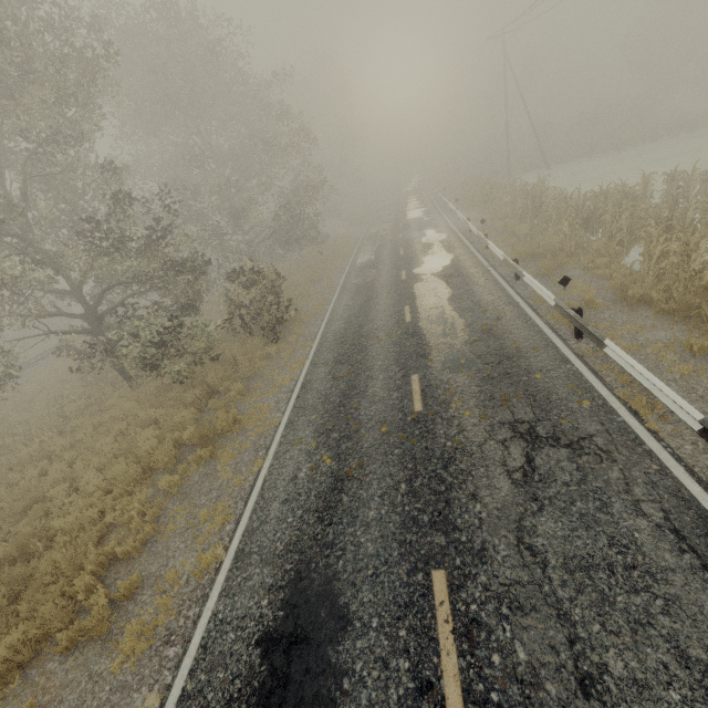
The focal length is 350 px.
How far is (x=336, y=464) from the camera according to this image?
289 inches

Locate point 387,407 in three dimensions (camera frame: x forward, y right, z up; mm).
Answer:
(8453, 806, -1281)

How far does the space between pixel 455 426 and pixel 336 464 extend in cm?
255

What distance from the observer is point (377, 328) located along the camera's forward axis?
12773 mm

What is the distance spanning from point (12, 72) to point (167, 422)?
1019 centimetres

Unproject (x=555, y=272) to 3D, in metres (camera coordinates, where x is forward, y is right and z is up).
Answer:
(12.92, 7.37, 2.97)

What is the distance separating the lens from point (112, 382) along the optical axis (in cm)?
1708

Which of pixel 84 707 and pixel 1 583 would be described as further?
pixel 1 583

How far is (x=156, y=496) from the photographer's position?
341 inches

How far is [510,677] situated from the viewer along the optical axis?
372 cm

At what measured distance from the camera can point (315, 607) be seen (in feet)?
16.3

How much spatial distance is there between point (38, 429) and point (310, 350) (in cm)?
1114

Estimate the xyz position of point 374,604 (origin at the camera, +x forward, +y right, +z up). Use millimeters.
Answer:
(4746, 274, -3359)

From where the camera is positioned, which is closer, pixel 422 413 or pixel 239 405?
pixel 422 413

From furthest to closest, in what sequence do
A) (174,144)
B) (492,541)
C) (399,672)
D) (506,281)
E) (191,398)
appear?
(174,144) > (506,281) > (191,398) > (492,541) > (399,672)

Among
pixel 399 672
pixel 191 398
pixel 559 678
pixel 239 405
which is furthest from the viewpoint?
pixel 191 398

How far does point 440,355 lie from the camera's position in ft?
32.1

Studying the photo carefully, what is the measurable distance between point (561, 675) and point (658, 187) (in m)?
26.1

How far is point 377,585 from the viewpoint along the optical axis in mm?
4945

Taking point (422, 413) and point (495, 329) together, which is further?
point (495, 329)

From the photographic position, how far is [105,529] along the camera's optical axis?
8.30 meters

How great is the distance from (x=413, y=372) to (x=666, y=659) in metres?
6.64

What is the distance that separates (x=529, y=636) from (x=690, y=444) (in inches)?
164
